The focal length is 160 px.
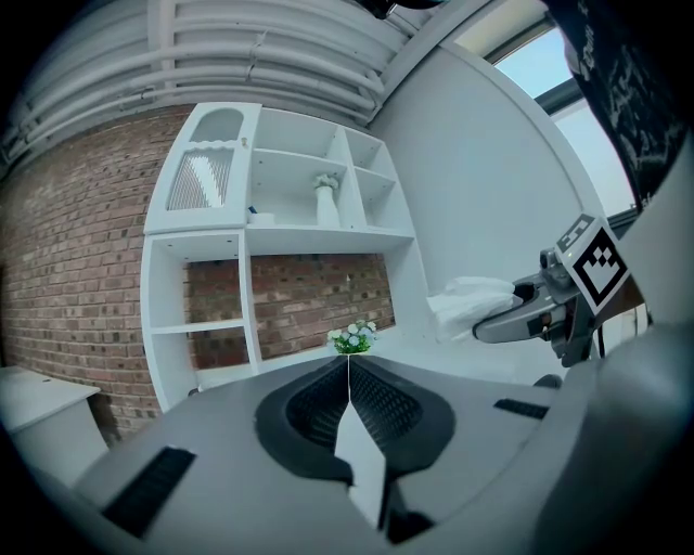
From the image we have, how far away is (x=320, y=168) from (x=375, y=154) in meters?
0.47

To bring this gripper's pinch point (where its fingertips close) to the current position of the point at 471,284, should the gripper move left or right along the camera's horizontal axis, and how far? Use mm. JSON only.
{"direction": "right", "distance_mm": 139}

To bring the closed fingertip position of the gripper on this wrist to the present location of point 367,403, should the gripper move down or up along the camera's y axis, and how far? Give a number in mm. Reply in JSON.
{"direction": "down", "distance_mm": 23}

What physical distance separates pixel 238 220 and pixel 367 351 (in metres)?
0.58

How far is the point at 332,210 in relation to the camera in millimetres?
638

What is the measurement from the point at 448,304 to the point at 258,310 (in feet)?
2.26

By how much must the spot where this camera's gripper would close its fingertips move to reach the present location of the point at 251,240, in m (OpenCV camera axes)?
(-0.316, -0.174, 0.367)

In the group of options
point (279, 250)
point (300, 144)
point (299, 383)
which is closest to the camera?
point (299, 383)

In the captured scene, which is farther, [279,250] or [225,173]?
[279,250]

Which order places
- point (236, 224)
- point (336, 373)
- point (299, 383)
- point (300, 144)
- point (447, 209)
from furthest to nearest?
point (447, 209), point (300, 144), point (236, 224), point (336, 373), point (299, 383)

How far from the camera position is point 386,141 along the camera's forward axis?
1154 mm

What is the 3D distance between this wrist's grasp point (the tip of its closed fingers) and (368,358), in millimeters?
10

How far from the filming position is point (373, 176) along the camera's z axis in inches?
27.55

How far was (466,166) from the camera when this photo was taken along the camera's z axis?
0.69 m

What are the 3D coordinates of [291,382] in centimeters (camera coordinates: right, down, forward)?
(-2.8, 5.4, 7.3)

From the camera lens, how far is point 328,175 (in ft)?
2.14

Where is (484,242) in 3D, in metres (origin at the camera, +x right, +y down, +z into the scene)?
(0.709, -0.183, 0.693)

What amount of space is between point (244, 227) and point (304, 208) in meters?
0.42

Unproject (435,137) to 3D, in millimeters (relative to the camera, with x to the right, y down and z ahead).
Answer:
(575, -916, 793)

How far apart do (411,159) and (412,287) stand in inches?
37.13

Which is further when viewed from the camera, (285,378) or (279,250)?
(279,250)

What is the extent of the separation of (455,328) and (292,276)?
0.69m

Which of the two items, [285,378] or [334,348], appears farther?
[334,348]

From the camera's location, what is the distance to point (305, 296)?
29.65 inches

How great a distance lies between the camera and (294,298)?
727 millimetres

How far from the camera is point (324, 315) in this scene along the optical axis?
78.1 centimetres

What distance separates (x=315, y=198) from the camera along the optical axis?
31.20 inches
